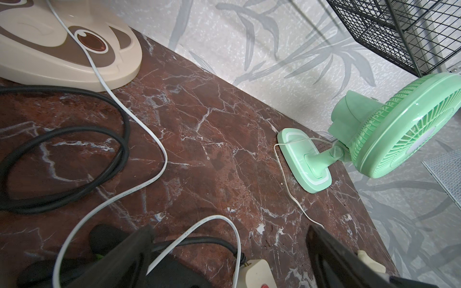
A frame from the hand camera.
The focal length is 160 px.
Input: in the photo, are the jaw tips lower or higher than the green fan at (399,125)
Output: The jaw tips are lower in the photo.
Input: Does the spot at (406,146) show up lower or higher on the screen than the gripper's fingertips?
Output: The spot at (406,146) is higher in the 2D image.
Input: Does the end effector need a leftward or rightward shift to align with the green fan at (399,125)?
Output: Going by the photo, right.
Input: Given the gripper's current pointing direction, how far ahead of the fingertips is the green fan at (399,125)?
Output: Something like 7.4 in.
